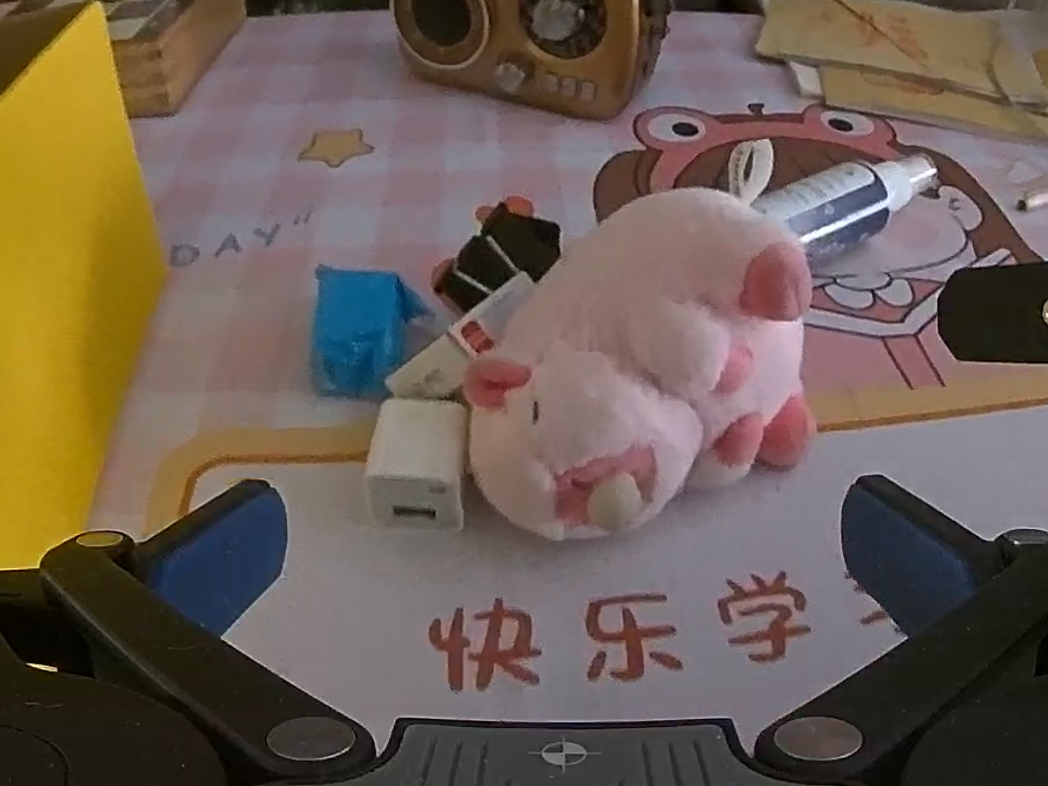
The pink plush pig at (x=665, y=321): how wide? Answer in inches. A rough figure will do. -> Looks like 4 inches.
